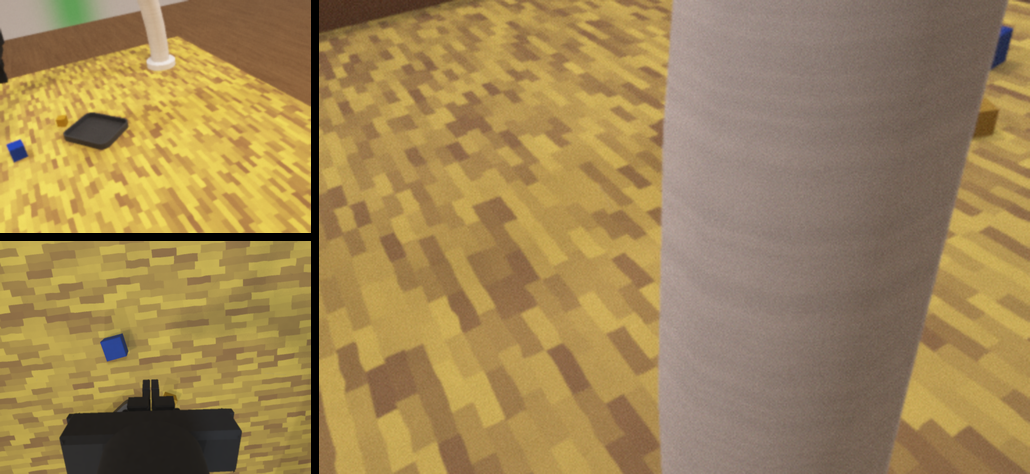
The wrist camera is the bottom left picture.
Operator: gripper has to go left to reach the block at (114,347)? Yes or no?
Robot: yes
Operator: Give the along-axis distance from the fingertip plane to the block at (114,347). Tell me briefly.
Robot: Around 11.9 centimetres forward.
